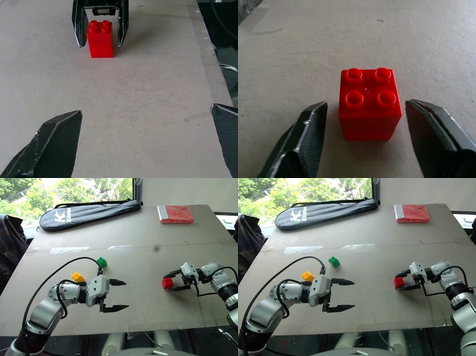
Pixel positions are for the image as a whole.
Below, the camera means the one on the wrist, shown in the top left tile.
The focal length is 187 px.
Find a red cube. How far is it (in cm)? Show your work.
Position in the image: (100, 39)
Opposite edges: (100, 21), (100, 57)
Apparent span = 57 - 21 = 36 px
Actual span ≈ 4.6 cm
Distance = focal length · actual span / apparent span = 187 · 4.6 / 36 = 23.9 cm
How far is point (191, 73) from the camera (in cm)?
24.4
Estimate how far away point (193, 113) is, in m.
0.207
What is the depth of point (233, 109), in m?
0.086
